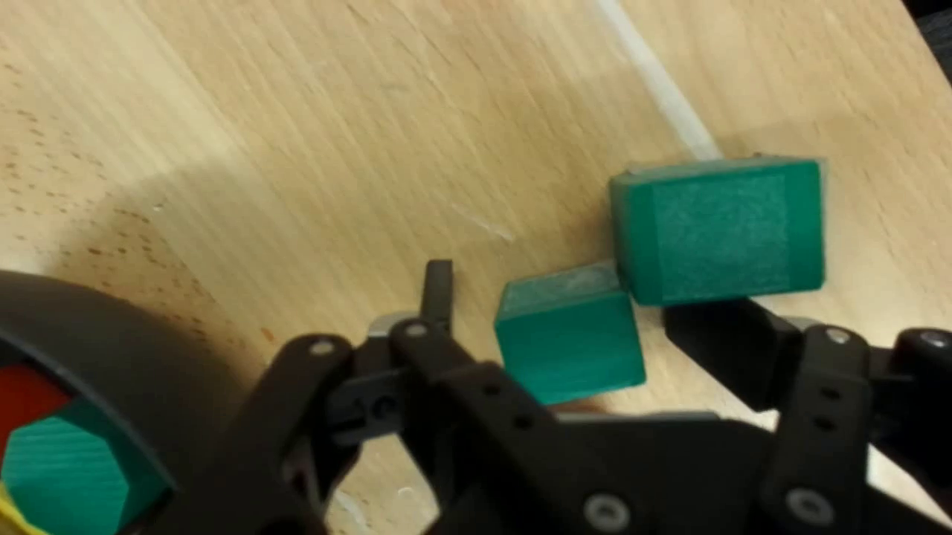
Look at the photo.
Q1. I'm about to grab the green block at 570,342. How wide is it? A rough figure will do. Tell me briefly.
A1. Close to 3 cm.

Q2. Tell me the distance from the viewpoint to the green block at 570,342. A rough figure will do. Answer in a sentence.
A2. I'd say 13 cm.

